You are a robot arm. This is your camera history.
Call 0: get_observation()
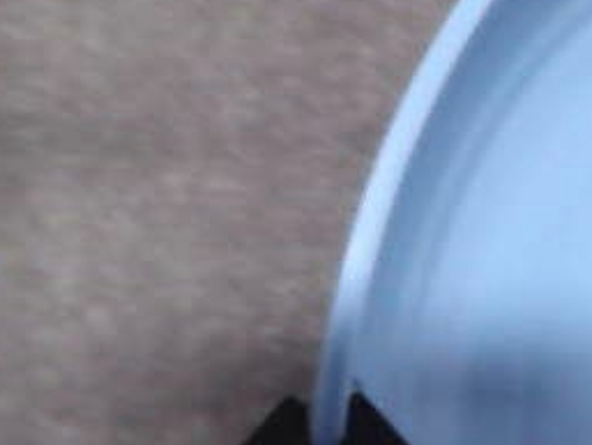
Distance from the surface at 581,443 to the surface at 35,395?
approx. 0.07 m
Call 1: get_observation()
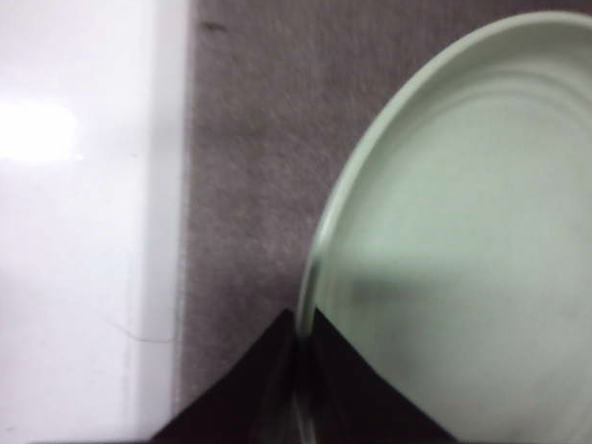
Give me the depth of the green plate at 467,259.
approx. 0.15 m
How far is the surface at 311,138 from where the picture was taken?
approx. 0.18 m
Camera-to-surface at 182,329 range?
approx. 0.17 m
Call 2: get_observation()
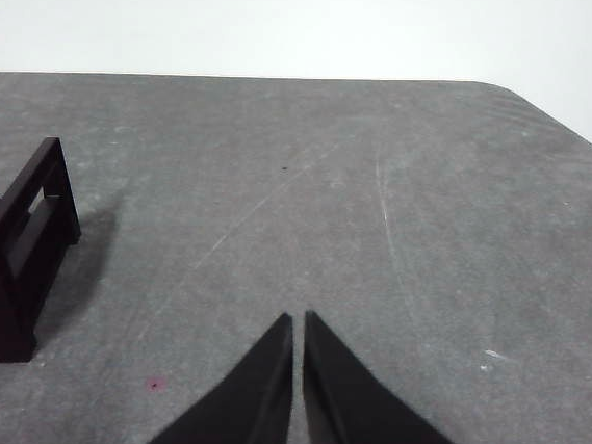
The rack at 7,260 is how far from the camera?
approx. 0.23 m
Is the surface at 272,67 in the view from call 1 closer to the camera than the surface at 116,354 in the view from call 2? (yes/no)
yes
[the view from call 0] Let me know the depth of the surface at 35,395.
approx. 0.14 m
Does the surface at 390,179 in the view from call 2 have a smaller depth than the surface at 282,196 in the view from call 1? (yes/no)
no
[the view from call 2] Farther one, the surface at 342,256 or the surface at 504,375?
the surface at 342,256
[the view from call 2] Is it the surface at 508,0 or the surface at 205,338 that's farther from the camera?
the surface at 508,0
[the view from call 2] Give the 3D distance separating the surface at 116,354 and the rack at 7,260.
approx. 0.07 m
